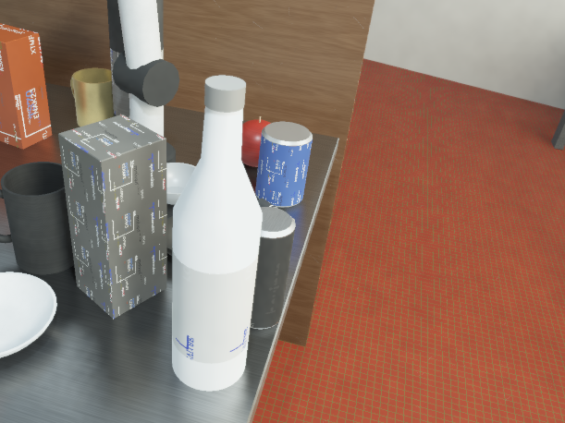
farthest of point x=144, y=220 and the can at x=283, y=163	can at x=283, y=163
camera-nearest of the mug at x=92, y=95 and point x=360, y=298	mug at x=92, y=95
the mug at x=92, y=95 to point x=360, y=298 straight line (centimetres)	108.3
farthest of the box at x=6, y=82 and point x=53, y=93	point x=53, y=93
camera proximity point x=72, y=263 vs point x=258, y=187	point x=72, y=263
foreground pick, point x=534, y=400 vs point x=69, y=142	point x=69, y=142
